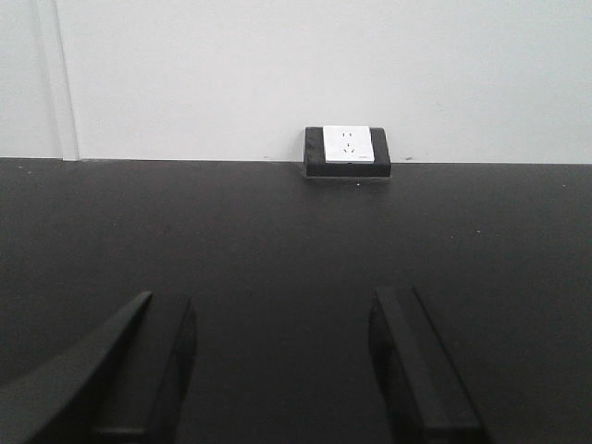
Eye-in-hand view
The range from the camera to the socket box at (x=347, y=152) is 0.792 meters.
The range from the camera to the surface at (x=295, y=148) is 0.857 meters.
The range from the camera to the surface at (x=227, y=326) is 0.407 meters.
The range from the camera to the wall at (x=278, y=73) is 0.802 meters.
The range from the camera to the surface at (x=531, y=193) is 0.732 meters.
